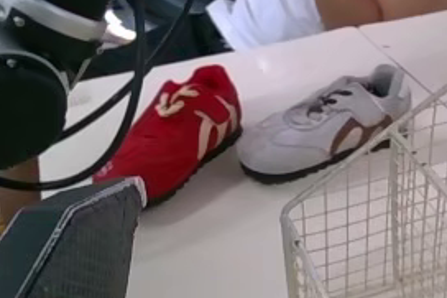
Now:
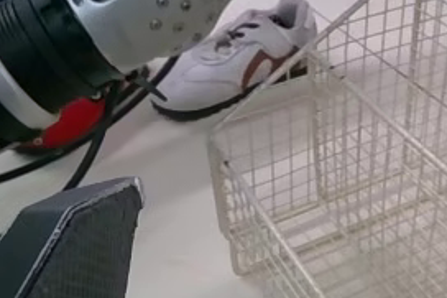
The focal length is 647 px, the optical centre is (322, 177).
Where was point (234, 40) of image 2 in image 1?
[326, 106]
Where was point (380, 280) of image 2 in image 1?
out of view
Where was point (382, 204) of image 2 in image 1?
out of view
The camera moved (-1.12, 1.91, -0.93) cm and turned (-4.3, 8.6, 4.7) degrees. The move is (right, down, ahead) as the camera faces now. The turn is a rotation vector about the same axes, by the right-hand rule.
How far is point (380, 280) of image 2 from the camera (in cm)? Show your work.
Same point in image 1: out of view, so can't triangulate
Depth by eye ≈ 42.0 cm
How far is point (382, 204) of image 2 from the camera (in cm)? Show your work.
Same point in image 1: out of view, so can't triangulate
Depth by eye ≈ 45.2 cm
